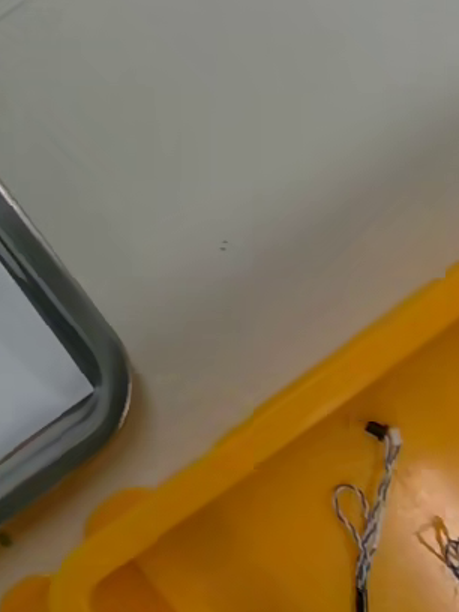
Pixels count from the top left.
(1) In this picture, how far from the camera is the spot at pixel (15, 161)? Reply in plain English.
Solution: Estimated at 10.9 inches.
(2) Range to the spot at pixel (260, 438)? Reply in plain English.
Solution: Depth: 8.8 inches.
(3) please estimate depth for the spot at pixel (87, 531)
Reply in plain English.
Solution: Somewhere near 11.0 inches.
